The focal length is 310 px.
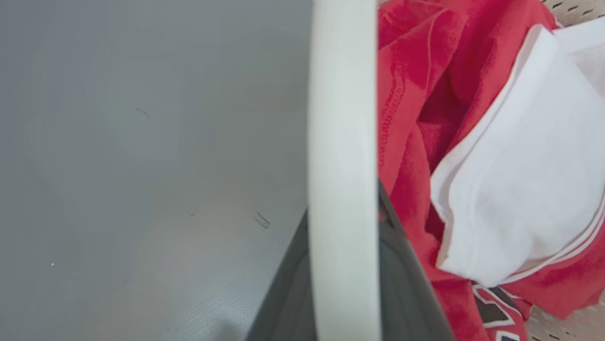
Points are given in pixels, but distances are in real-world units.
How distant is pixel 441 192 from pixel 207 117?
0.535ft

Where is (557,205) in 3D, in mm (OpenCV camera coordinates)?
(123, 17, 134)

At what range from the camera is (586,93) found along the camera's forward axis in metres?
0.122

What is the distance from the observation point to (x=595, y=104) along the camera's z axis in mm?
127

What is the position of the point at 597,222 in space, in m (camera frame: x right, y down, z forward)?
(0.157, 0.028, 0.143)

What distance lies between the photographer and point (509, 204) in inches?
5.01

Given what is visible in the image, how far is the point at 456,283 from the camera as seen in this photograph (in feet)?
0.399

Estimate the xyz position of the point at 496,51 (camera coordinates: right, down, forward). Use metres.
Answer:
(0.075, -0.046, 0.109)

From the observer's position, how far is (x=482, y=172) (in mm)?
119

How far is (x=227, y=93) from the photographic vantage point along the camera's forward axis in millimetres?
219

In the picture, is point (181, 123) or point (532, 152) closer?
point (532, 152)

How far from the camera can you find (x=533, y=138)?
0.121 m

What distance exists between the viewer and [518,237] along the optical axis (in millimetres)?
130

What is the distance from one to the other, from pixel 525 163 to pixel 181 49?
0.217 m

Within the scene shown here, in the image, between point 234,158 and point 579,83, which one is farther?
point 234,158

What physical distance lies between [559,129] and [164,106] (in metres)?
0.229

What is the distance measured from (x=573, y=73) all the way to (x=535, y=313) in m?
0.148

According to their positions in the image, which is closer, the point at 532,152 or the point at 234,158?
the point at 532,152

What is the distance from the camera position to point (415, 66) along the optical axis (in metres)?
0.103

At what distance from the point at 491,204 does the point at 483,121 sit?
0.038 meters

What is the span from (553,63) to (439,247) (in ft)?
0.294
